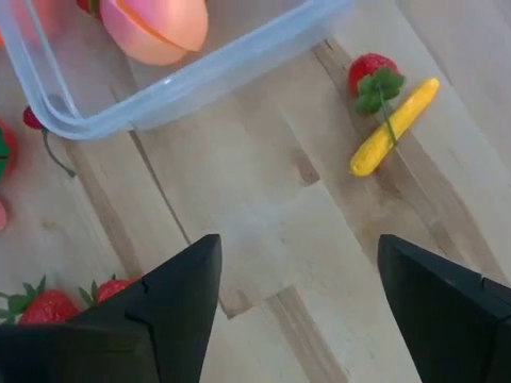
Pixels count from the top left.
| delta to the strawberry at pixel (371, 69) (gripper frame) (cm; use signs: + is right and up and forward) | (+3.8, +5.1, +9.6) |
